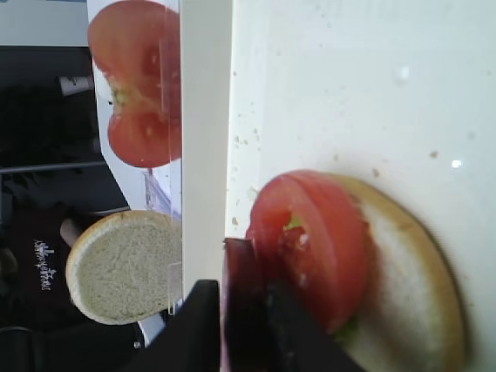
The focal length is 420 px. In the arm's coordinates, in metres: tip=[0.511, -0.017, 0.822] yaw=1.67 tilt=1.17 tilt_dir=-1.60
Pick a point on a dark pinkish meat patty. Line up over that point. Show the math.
Dark pinkish meat patty: at (243, 348)
Going straight down, the gripper lands at: (379, 283)
Error right in the image ~ 0.013 m (measured parallel to the ground, though from here the point appears left of the landing spot)
Error up in the image ~ -0.001 m
Image right, in the arm's axes = (cos(yaw), sin(yaw)) = (cos(1.67), sin(1.67)) = (-0.099, 0.995)
Image up, in the arm's axes = (-sin(yaw), cos(yaw)) = (-0.995, -0.099)
Move = error right * image right + error up * image up = 0.013 * (-0.099, 0.995) + (-0.001) * (-0.995, -0.099) = (0.000, 0.013) m
Target = tip + move = (0.511, -0.017) + (0.000, 0.013) = (0.511, -0.004) m
Distance to move = sqrt(0.000**2 + 0.013**2) = 0.013 m
Lined up to begin with (within 0.02 m)? 0.013 < 0.02, so yes
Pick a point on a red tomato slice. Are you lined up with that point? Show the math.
Red tomato slice: at (320, 244)
Going straight down, the gripper lands at: (379, 283)
Error right in the image ~ 0.004 m
Error up in the image ~ 0.019 m
Image right, in the arm's axes = (cos(yaw), sin(yaw)) = (cos(1.67), sin(1.67)) = (-0.099, 0.995)
Image up, in the arm's axes = (-sin(yaw), cos(yaw)) = (-0.995, -0.099)
Move = error right * image right + error up * image up = 0.004 * (-0.099, 0.995) + 0.019 * (-0.995, -0.099) = (-0.019, 0.002) m
Target = tip + move = (0.511, -0.017) + (-0.019, 0.002) = (0.492, -0.015) m
Distance to move = sqrt((-0.019)**2 + 0.002**2) = 0.019 m
Lined up (within 0.02 m)? 0.019 < 0.02, so yes
